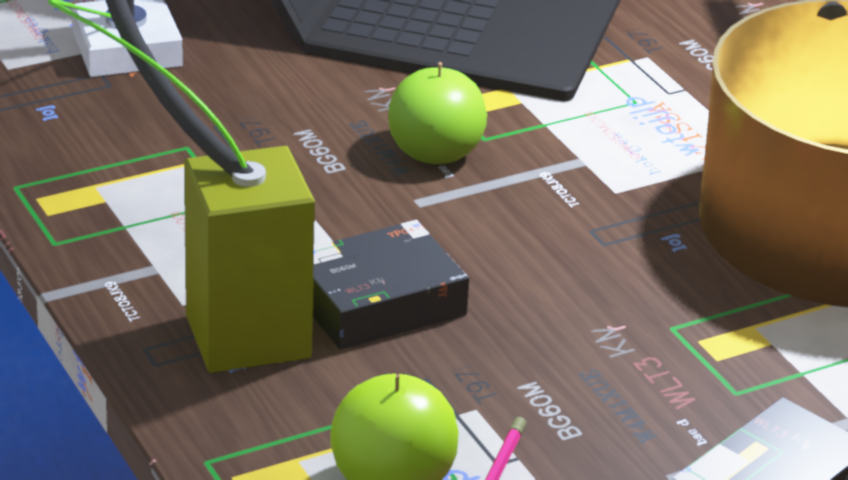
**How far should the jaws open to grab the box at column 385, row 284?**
~0.09 metres

